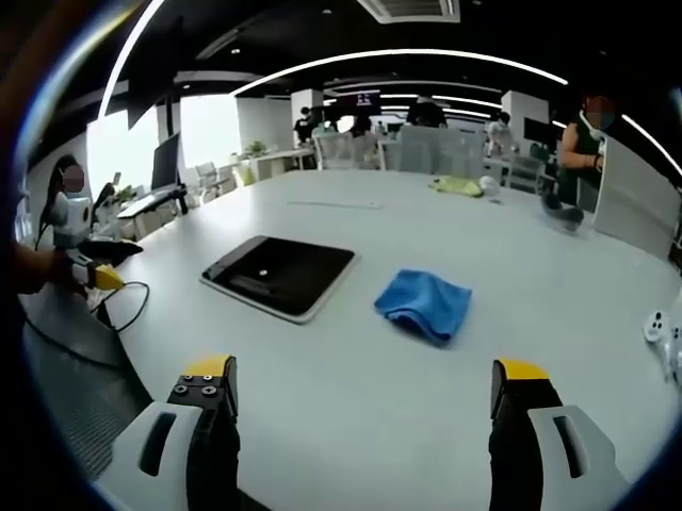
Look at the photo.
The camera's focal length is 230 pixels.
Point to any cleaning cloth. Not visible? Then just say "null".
[424, 305]

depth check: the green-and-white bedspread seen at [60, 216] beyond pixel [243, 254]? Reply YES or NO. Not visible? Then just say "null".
null

